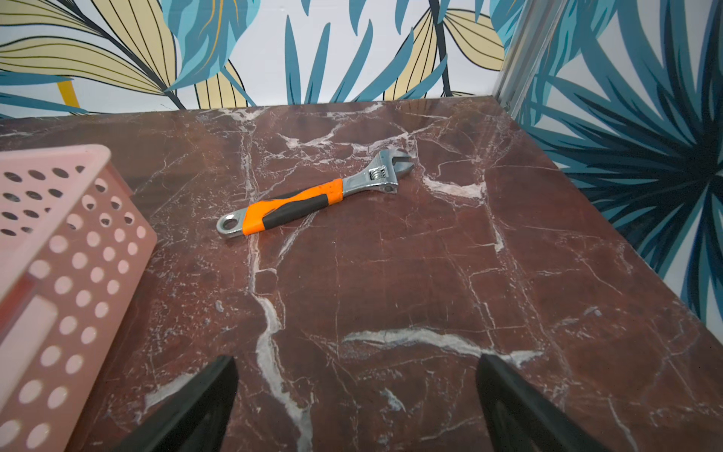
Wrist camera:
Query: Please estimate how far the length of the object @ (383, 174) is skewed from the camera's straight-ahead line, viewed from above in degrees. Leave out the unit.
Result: 57
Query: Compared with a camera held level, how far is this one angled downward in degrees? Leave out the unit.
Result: 50
